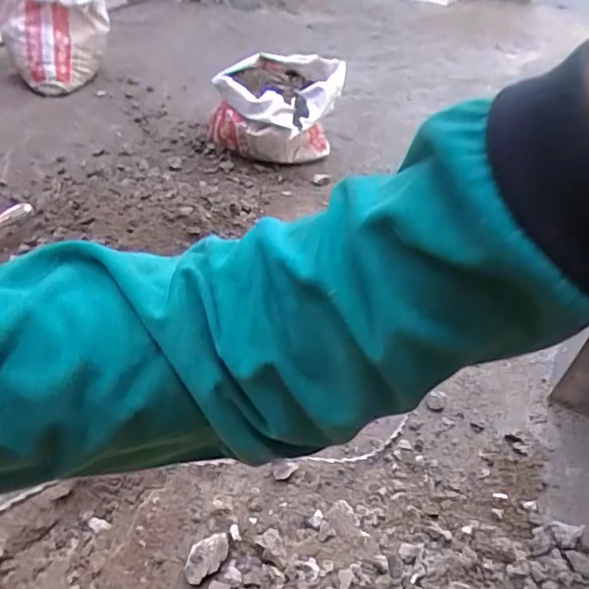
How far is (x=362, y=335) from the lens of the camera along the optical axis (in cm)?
17.1

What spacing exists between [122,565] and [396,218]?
77.0 cm

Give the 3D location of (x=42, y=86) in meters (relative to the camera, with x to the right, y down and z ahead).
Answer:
(-0.876, -0.723, 1.824)

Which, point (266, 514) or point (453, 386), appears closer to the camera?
point (266, 514)

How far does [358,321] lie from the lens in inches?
6.70

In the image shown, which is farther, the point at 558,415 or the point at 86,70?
the point at 86,70

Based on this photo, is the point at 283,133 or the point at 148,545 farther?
the point at 283,133

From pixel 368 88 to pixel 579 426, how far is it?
1.549m

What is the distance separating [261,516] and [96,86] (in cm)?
178.1

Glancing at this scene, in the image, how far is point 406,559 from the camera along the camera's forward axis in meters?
0.744

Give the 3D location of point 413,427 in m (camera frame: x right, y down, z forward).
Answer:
(0.212, 0.237, 0.936)

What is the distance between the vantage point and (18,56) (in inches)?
71.53

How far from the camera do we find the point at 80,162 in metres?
1.531

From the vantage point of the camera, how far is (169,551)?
758 millimetres

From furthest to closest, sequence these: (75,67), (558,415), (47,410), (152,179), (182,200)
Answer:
(75,67) > (152,179) > (182,200) > (558,415) > (47,410)

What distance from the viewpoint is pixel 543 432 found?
3.098ft

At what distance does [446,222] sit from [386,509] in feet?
2.504

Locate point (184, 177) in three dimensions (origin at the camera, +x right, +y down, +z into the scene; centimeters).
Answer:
(-31.6, -33.6, 150.7)

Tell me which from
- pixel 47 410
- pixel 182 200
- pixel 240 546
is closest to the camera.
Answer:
pixel 47 410

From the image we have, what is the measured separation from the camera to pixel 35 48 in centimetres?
179.4

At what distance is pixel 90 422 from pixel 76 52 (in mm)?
2013

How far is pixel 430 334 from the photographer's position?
16.2cm

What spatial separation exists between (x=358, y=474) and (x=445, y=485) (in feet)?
0.473
